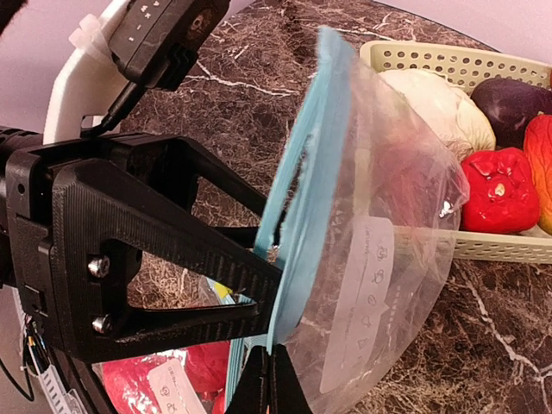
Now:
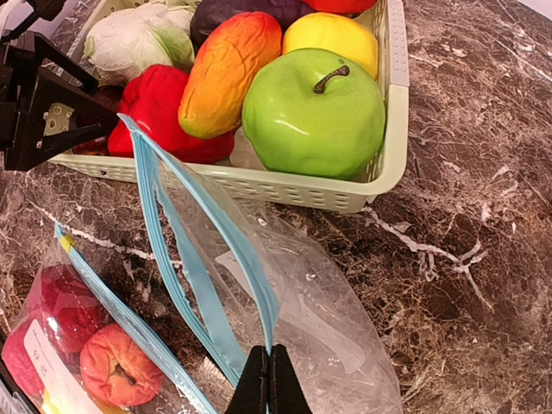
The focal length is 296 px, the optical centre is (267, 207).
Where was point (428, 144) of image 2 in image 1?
[541, 274]
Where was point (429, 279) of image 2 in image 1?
[516, 383]
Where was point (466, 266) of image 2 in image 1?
[542, 378]
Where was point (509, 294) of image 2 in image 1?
out of view
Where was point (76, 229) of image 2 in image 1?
hidden
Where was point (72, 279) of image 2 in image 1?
hidden
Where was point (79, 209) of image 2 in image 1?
hidden
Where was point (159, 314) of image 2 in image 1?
hidden
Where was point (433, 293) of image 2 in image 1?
[515, 394]
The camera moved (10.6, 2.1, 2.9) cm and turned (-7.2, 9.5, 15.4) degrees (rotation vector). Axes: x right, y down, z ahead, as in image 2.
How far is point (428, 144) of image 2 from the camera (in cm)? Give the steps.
In image 1: (541, 274)
Lens distortion: too large to triangulate
Depth by eye ≈ 21.3 cm
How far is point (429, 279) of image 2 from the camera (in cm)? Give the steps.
In image 1: (516, 383)
Lens distortion: too large to triangulate
Depth by eye ≈ 19.1 cm
